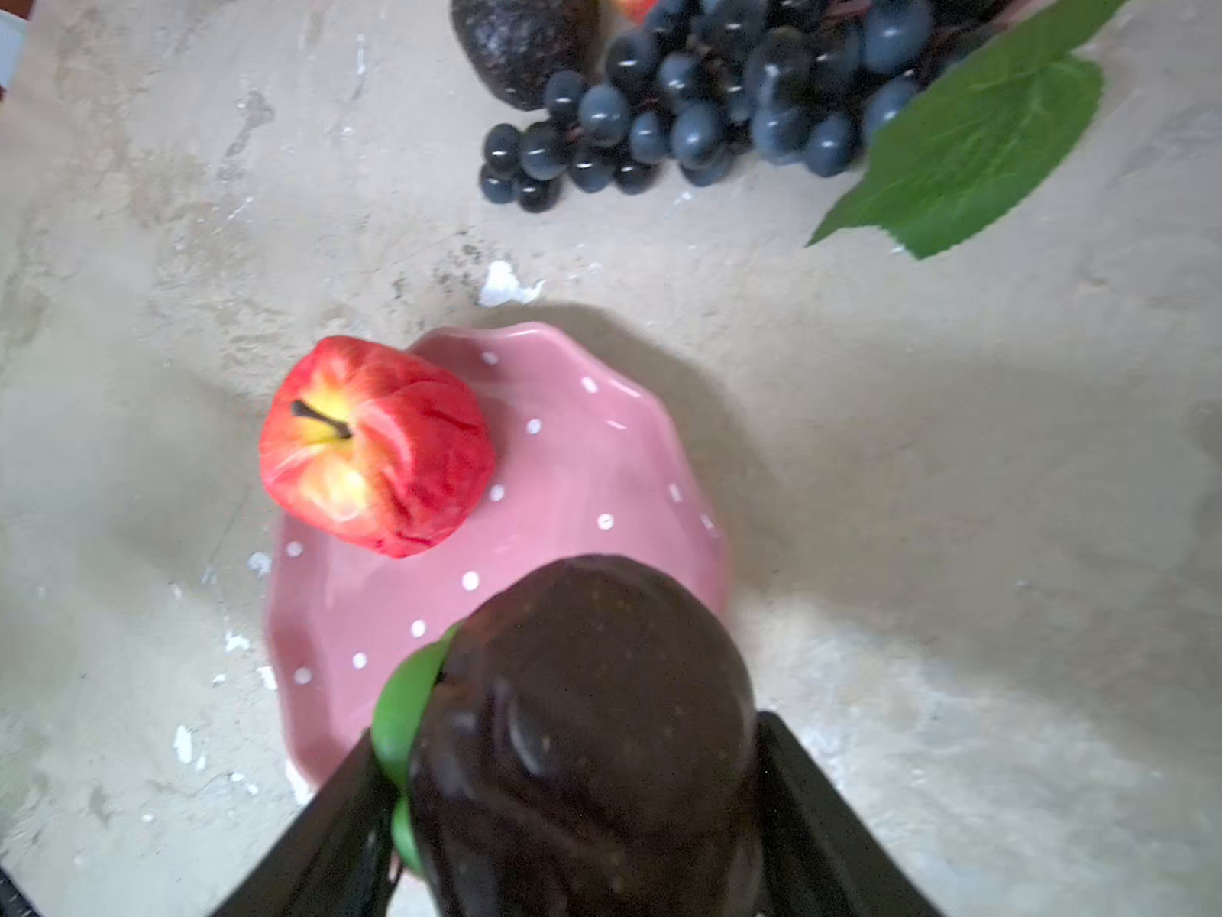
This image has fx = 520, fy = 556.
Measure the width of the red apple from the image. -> 7 cm
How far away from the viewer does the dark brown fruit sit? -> 7 cm
